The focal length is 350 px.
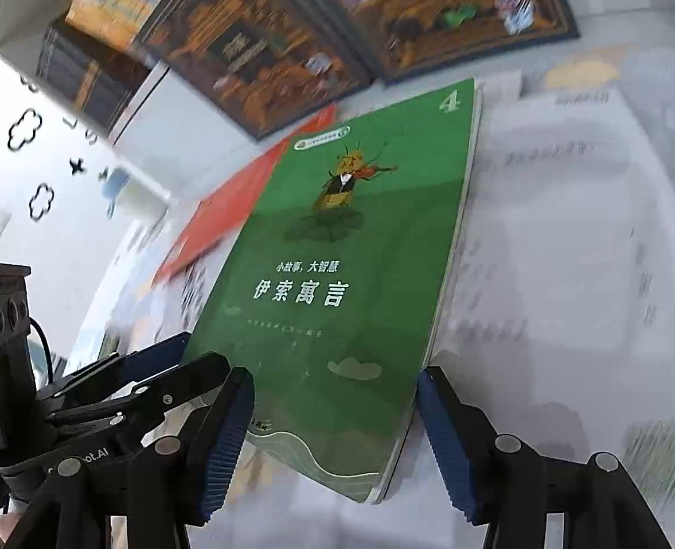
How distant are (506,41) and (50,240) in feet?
5.961

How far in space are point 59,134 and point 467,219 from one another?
1973mm

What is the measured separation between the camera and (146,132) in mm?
517

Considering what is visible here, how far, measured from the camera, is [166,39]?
317 millimetres

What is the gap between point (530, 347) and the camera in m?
0.112

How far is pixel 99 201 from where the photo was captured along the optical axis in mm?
1454

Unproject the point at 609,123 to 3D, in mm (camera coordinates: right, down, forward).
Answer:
(147, -83, 135)

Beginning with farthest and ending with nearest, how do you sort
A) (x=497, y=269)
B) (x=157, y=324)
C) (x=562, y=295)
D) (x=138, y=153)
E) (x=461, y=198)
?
(x=138, y=153) > (x=157, y=324) > (x=461, y=198) > (x=497, y=269) > (x=562, y=295)

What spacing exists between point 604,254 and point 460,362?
0.240 ft

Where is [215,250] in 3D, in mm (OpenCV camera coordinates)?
(-108, -22, 301)

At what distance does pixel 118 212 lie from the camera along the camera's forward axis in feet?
1.849

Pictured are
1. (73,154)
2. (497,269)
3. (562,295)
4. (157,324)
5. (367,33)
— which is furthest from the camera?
(73,154)

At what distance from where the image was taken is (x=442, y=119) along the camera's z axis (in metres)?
0.196

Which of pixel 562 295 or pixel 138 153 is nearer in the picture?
pixel 562 295

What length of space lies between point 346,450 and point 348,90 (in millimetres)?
355

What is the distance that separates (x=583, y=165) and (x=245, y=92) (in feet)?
1.251

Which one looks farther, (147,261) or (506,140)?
(147,261)

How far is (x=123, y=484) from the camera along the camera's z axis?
61mm

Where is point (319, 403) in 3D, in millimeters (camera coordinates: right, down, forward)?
(-7, 54, 140)

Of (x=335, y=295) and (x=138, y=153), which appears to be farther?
(x=138, y=153)

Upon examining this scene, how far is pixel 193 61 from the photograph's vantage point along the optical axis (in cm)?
34.7

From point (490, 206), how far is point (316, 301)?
9.6cm

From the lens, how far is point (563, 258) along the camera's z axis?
0.119m
